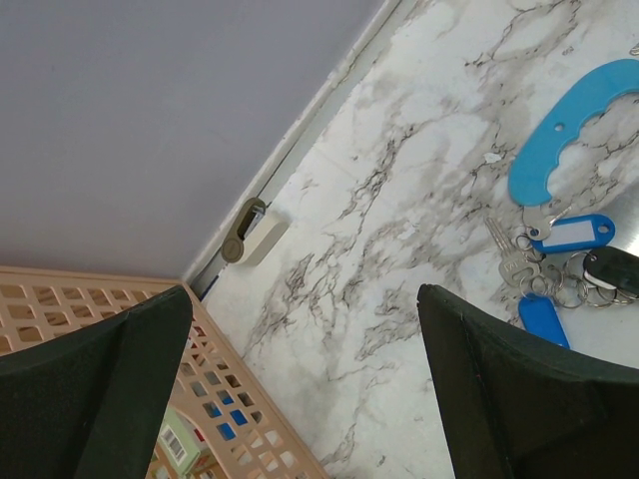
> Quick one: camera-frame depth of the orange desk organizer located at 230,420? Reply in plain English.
The distance from the camera to the orange desk organizer located at 230,420 is 30.6 centimetres.
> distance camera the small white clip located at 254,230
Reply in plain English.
Along the camera's viewing axis, the small white clip located at 254,230 is 36.6 centimetres out.
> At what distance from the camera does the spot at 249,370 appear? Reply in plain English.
The distance from the camera to the spot at 249,370 is 37.1 centimetres.
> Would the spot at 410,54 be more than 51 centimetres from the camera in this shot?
No.
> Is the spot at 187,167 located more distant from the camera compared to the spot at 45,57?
Yes.
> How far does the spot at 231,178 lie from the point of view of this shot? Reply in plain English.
Relative to the camera, the spot at 231,178 sits at a depth of 38.9 centimetres.
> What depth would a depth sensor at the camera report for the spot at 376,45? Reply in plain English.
The range from the camera to the spot at 376,45 is 36.2 centimetres.
